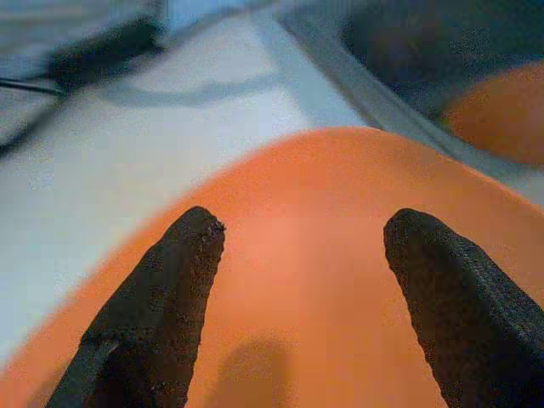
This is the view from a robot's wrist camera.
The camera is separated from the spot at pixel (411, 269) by 89mm.
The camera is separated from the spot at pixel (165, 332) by 63mm.
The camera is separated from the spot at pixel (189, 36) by 429mm.
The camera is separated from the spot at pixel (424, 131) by 217mm.
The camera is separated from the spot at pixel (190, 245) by 81mm.
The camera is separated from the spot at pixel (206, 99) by 316mm.
